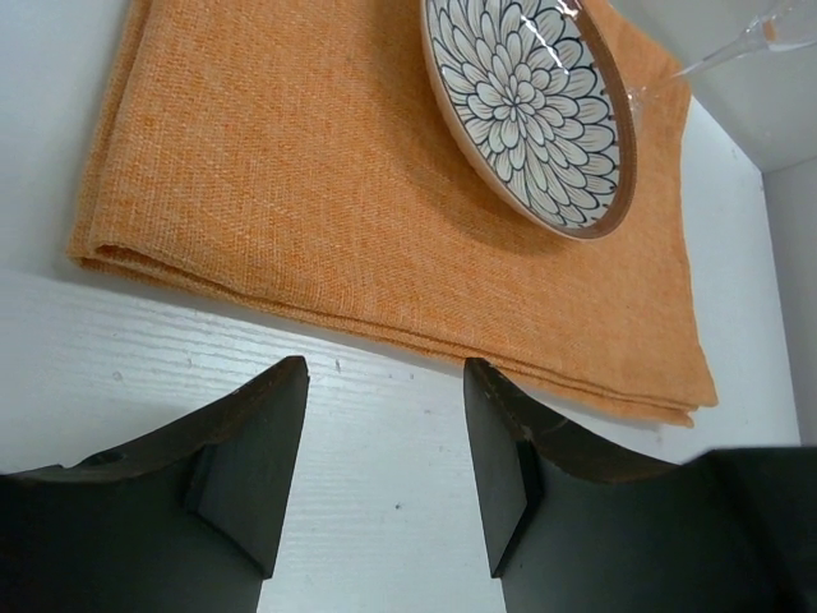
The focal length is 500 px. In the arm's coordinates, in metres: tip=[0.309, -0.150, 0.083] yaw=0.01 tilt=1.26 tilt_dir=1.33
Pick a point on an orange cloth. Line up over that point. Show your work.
Orange cloth: at (276, 171)
Where the gripper would land: (284, 394)
Error right in the image ≈ -0.017 m
Error up in the image ≈ 0.091 m
Image right, in the arm's axes = (cos(yaw), sin(yaw)) = (cos(0.01), sin(0.01)) = (1.000, 0.010)
Image up, in the arm's axes = (-sin(yaw), cos(yaw)) = (-0.010, 1.000)
Move = error right · image right + error up · image up = -0.017 · (1.000, 0.010) + 0.091 · (-0.010, 1.000) = (-0.018, 0.091) m
New position = tip + move = (0.309, -0.150) + (-0.018, 0.091) = (0.291, -0.059) m
Length of the move = √((-0.018)² + 0.091²) = 0.093 m
Lined up before the move (within 0.02 m)? 0.093 ≥ 0.02, so no
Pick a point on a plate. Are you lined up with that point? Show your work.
Plate: at (526, 79)
Where the gripper would land: (284, 394)
Error right in the image ≈ 0.154 m
Error up in the image ≈ 0.226 m
Image right, in the arm's axes = (cos(yaw), sin(yaw)) = (cos(0.01), sin(0.01)) = (1.000, 0.010)
Image up, in the arm's axes = (-sin(yaw), cos(yaw)) = (-0.010, 1.000)
Move = error right · image right + error up · image up = 0.154 · (1.000, 0.010) + 0.226 · (-0.010, 1.000) = (0.152, 0.228) m
New position = tip + move = (0.309, -0.150) + (0.152, 0.228) = (0.461, 0.078) m
Length of the move = √(0.152² + 0.228²) = 0.274 m
Lined up (within 0.02 m)? 0.274 ≥ 0.02, so no
